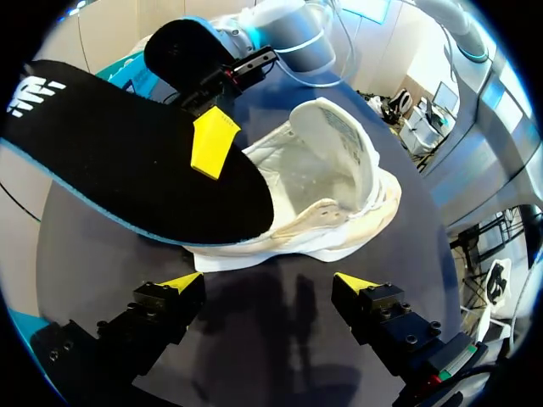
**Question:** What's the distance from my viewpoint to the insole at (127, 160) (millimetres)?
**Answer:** 56 millimetres

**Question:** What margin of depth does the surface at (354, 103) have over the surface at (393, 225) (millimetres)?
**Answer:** 164 millimetres

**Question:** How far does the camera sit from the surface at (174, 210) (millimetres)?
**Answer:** 73 millimetres

